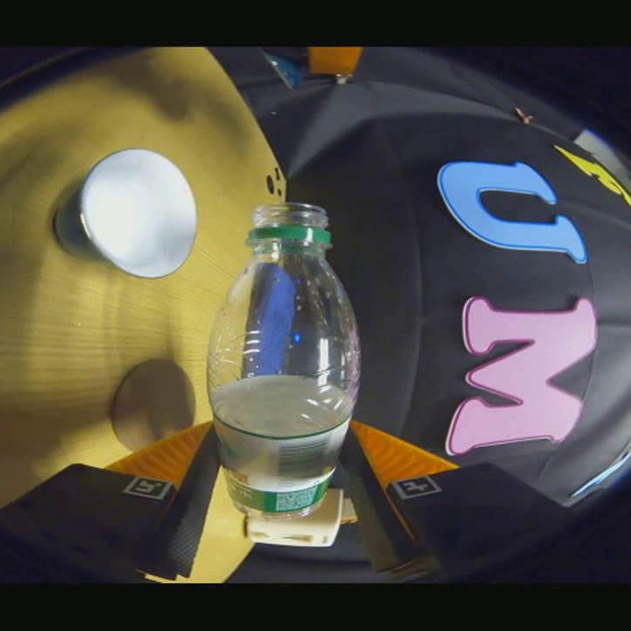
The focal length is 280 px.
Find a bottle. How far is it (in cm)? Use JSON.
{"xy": [283, 368], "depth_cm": 9.9}
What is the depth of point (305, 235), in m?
0.102
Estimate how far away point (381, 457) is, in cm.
9.9
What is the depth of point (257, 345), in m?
0.100
